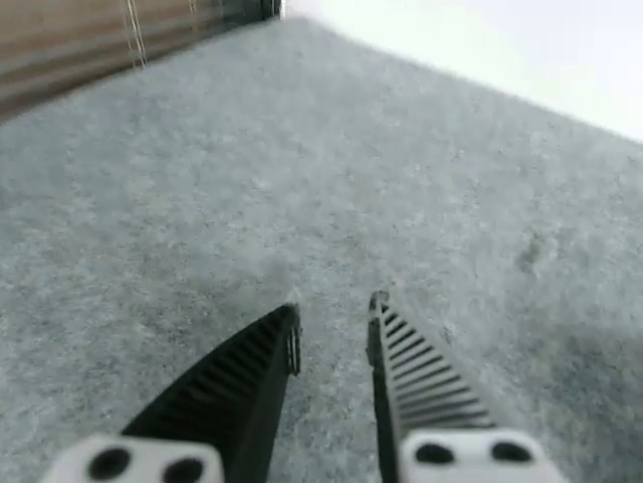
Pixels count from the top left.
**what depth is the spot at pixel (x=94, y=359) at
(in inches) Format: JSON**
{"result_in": 9.0}

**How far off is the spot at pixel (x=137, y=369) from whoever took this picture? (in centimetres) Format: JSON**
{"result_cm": 22.7}

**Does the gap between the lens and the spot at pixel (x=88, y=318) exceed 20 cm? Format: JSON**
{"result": true}

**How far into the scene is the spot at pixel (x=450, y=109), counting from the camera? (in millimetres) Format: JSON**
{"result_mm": 419}

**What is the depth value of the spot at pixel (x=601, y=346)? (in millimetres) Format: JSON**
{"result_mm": 248}

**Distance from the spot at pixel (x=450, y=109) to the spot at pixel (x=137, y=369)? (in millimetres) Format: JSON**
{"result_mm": 341}

